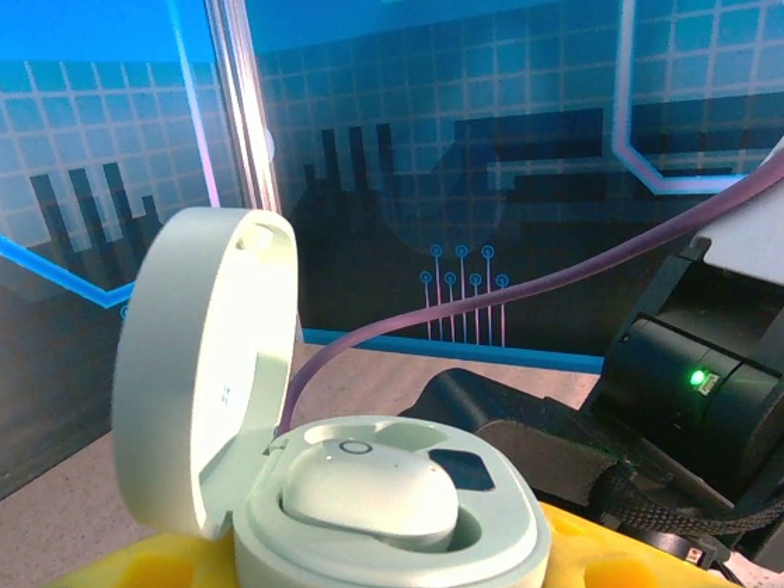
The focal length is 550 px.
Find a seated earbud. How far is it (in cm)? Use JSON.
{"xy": [369, 498], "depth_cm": 6.1}
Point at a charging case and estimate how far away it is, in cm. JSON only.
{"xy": [392, 560], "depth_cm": 5.3}
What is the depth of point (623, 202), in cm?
62.4
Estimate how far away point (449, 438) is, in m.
0.09
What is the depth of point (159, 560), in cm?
6.5
